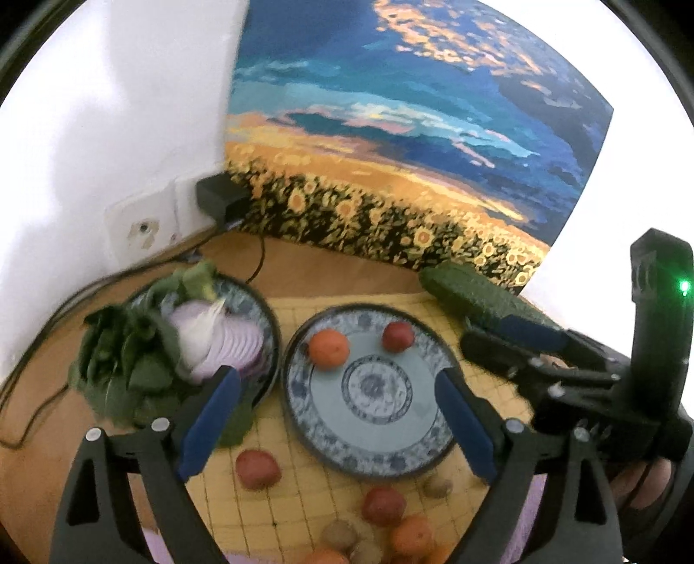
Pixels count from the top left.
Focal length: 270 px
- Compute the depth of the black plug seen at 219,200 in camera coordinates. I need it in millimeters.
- Somewhere near 263 millimeters.
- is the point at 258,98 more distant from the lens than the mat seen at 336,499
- yes
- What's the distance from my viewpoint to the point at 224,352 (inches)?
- Looks like 6.7 inches.
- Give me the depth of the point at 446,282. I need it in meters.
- Close to 0.283 meters.
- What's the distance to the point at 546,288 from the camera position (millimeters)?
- 357 millimeters, roughly.
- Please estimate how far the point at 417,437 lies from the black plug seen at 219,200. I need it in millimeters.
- Estimated: 311 millimeters.
